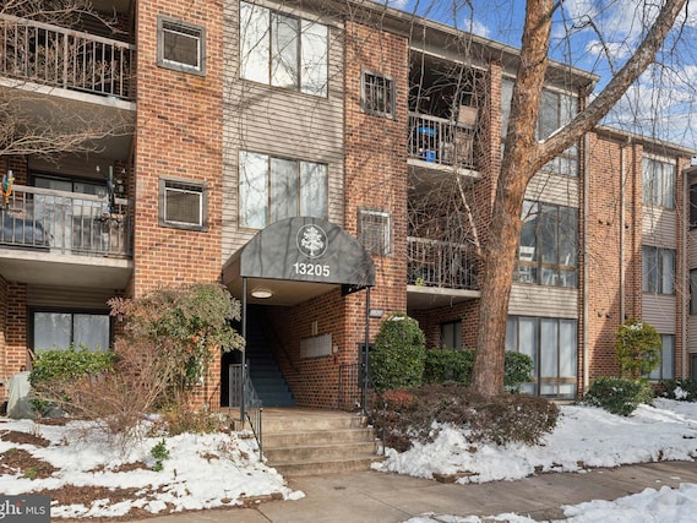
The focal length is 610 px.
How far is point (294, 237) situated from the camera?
10.2 m

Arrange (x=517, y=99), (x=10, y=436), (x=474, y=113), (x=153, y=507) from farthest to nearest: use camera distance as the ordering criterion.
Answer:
(x=474, y=113)
(x=517, y=99)
(x=10, y=436)
(x=153, y=507)

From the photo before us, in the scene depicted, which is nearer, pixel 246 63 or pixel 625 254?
pixel 246 63

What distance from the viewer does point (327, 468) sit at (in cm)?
869

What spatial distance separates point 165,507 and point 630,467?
23.5 ft

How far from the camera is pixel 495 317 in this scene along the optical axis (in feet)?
33.3

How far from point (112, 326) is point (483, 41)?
10392 millimetres

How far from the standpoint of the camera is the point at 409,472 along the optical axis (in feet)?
28.2

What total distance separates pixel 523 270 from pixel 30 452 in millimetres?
12329

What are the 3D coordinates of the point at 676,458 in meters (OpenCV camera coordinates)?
(5.64, 3.39, 10.34)

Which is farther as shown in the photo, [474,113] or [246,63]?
[474,113]

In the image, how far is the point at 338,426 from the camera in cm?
996

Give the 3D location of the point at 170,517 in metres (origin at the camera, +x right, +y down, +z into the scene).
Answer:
(-1.84, 2.66, 6.33)

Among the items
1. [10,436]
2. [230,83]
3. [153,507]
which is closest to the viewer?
[153,507]

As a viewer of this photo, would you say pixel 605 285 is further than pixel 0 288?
Yes

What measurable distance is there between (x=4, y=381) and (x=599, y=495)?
34.5 feet

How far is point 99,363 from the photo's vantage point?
33.2 ft

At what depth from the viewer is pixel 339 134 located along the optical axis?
13.4 metres

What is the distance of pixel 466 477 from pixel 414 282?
658cm

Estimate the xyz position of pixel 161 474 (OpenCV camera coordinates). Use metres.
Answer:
(-2.19, 2.50, 7.14)

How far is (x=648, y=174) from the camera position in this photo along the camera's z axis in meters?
19.4

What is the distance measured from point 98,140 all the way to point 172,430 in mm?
6521

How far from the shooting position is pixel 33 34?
11576mm
